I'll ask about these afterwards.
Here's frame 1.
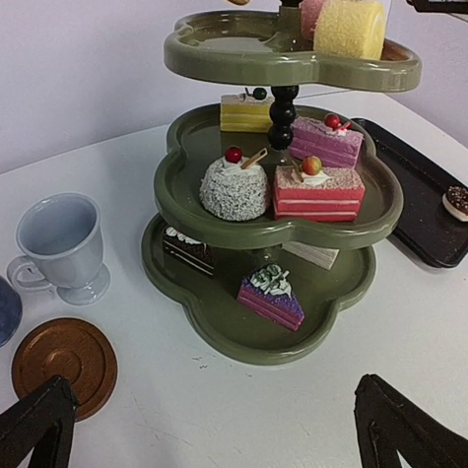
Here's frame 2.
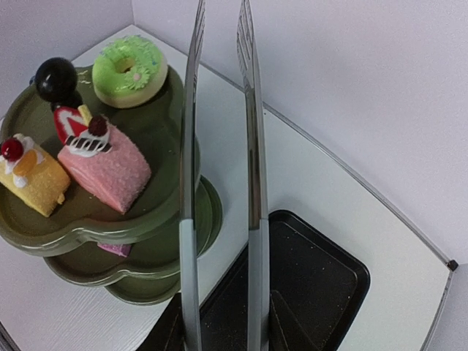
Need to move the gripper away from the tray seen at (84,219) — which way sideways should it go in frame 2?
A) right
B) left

A

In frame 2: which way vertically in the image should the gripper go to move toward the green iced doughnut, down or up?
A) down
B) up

B

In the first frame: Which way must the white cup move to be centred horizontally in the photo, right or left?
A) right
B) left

A

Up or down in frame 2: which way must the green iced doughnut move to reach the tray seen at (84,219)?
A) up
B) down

B

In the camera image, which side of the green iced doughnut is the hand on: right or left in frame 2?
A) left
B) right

B

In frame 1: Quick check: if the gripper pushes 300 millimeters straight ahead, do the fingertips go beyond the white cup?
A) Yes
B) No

A

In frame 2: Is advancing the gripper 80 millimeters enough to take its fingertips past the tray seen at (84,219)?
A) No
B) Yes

B

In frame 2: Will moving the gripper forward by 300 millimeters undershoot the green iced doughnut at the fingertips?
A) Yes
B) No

B

